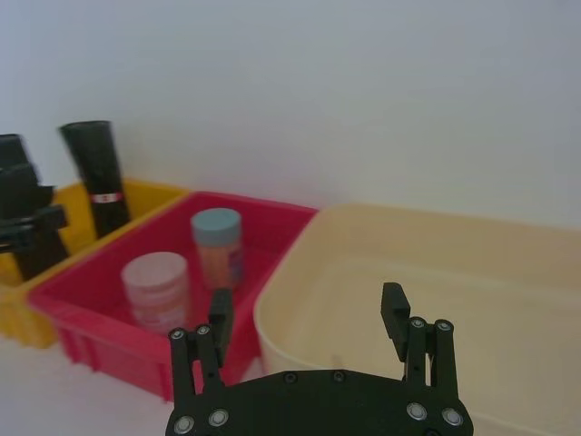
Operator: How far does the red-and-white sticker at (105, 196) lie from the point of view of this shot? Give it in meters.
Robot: approximately 0.429 m
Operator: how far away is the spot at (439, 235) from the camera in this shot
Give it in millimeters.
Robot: approximately 391 mm
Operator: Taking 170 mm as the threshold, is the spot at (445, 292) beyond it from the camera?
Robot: yes
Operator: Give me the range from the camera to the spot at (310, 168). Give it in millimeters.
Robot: approximately 426 mm
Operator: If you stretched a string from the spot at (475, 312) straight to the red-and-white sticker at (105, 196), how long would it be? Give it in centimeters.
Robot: approximately 43.2 cm
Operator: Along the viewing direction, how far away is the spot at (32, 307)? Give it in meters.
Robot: approximately 0.275 m
